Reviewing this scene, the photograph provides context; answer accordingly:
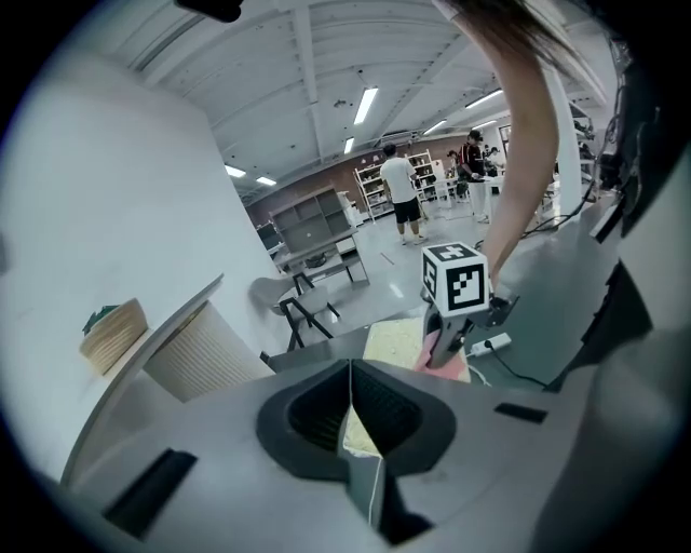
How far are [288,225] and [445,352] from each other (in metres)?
2.223

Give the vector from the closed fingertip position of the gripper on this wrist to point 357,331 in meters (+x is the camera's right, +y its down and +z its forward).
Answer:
(0.075, 0.324, 0.968)

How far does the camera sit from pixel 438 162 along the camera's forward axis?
449.5 centimetres

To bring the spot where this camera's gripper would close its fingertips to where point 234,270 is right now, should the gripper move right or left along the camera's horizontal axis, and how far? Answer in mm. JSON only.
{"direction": "left", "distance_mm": 905}

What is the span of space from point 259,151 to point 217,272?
3450mm

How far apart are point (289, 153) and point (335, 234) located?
326.2 cm

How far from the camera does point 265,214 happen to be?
470.3 centimetres

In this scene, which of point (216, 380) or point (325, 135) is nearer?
point (216, 380)

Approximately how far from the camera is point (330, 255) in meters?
3.945

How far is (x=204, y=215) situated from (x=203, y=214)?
0.012m

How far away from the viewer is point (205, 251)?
0.906 meters

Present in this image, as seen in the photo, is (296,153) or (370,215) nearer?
(296,153)

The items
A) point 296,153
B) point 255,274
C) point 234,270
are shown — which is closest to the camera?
point 234,270

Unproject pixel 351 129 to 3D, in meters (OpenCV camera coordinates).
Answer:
(0.142, -3.786, 3.298)

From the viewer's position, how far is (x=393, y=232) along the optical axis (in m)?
3.673

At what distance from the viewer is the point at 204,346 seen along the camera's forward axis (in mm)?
309

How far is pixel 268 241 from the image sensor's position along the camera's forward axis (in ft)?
12.060

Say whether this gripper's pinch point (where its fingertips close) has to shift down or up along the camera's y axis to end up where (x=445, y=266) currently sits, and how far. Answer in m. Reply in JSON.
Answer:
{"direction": "up", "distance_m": 0.065}

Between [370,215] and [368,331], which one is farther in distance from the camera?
[370,215]

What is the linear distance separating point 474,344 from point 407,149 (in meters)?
6.073

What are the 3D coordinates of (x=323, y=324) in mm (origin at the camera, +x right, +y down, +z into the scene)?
(-255, 547, 1779)

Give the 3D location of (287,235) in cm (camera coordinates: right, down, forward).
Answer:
(-80.4, -55.9, 212.9)

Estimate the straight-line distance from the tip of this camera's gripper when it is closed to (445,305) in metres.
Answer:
0.128

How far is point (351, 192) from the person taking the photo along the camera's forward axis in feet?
15.700

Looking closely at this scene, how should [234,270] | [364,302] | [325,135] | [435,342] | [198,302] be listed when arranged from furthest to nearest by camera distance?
[325,135]
[364,302]
[234,270]
[198,302]
[435,342]

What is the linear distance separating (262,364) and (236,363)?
154mm

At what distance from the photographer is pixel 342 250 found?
6.287 ft
